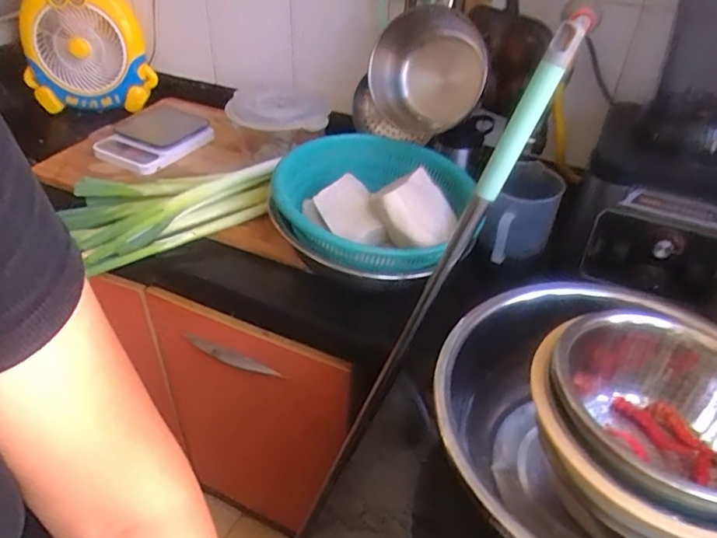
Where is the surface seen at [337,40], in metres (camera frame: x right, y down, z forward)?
(-0.039, -0.429, 1.059)

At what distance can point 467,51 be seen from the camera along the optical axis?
85.8cm

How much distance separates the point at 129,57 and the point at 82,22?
0.338 feet

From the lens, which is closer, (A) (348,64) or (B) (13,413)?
(B) (13,413)

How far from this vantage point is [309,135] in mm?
954

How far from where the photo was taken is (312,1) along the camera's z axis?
1.046m

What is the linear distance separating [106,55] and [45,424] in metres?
1.118

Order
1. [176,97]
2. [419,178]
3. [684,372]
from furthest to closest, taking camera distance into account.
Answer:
[176,97] > [419,178] > [684,372]

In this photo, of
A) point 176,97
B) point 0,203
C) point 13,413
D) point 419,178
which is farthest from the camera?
point 176,97

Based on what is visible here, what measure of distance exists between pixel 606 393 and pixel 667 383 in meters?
0.061

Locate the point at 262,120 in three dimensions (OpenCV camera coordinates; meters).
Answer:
(-0.167, -0.258, 0.985)

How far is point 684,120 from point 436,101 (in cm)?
35.3

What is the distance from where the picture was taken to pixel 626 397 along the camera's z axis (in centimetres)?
59.3

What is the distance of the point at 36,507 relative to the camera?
0.879 feet

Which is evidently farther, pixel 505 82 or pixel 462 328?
pixel 505 82

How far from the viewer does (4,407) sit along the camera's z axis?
0.753 ft

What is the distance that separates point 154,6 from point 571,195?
90.9cm

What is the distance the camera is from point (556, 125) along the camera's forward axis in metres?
0.916

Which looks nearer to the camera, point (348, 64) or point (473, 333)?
point (473, 333)

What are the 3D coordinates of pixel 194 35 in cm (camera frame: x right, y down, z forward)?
(-34.2, -48.9, 118.4)

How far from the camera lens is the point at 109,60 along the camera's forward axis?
1.168 meters

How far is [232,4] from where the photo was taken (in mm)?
1132

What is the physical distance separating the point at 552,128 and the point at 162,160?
2.260 ft
